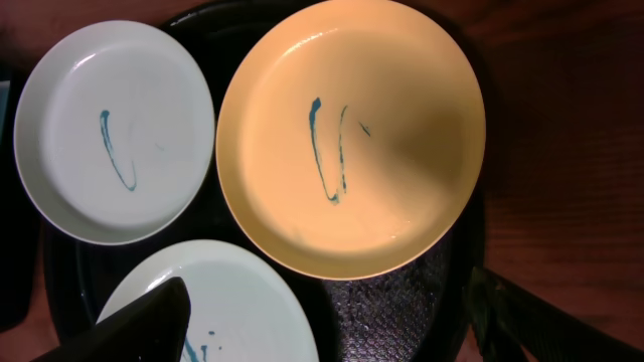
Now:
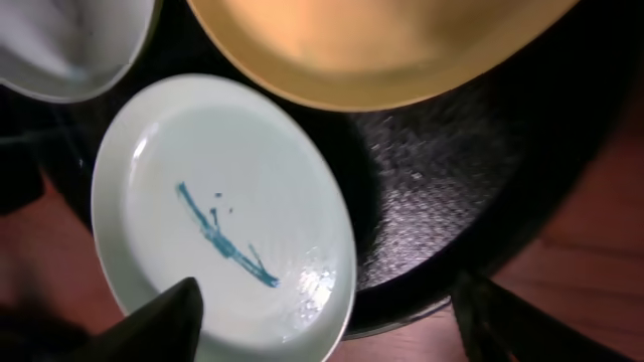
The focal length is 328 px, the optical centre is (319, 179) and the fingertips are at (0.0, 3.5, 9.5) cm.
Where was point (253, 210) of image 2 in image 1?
[238, 349]
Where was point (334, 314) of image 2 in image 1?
out of view
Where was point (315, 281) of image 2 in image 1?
out of view
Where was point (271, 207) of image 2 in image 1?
[255, 347]
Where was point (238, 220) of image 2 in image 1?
[225, 357]
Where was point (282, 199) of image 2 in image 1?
[265, 340]
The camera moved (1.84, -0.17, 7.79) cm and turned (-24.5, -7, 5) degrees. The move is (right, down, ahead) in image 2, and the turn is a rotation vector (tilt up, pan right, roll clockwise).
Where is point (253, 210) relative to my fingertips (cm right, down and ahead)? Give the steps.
Match in image 1: (238, 349)
Lens distortion: small
Corrected for the turn = (238, 349) rotated by (24.5, 7, -5) degrees = (294, 198)
Shift in x = 294 - 253 = 41 px
Pixels from centre = 294 - 319 = -25 px
Depth = (focal length * move right - pixels from centre * move ahead) / shift = (328 * 1.84 - (-25) * 7.79) / 41 = (603.52 - (-194.75)) / 41 = 798.27 / 41 = 19.5 cm
Right of the camera = (x - centre x) * depth / focal length = (253 - 319) * 19.5 / 328 = -3.9 cm
Down from the camera = (y - centre y) * depth / focal length = (210 - 179) * 19.5 / 328 = 1.8 cm
Offset = (right, down, depth) - fingertips = (-3.9, 1.8, 19.5) - (0.0, 3.5, 9.5) = (-3.9, -1.7, 10.0) cm
Is that point where the fingertips would close? no
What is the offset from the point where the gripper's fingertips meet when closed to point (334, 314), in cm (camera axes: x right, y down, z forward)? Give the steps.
Match in image 1: out of view, so can't triangulate
Estimated depth ~ 16.9 cm
Right of the camera = (x - centre x) * depth / focal length = (334 - 319) * 16.9 / 328 = 0.8 cm
Down from the camera = (y - centre y) * depth / focal length = (314 - 179) * 16.9 / 328 = 7.0 cm
Offset = (right, down, depth) - fingertips = (0.8, 7.0, 16.9) - (0.0, 3.5, 9.5) = (0.8, 3.5, 7.4) cm
Is that point where the fingertips would close? no
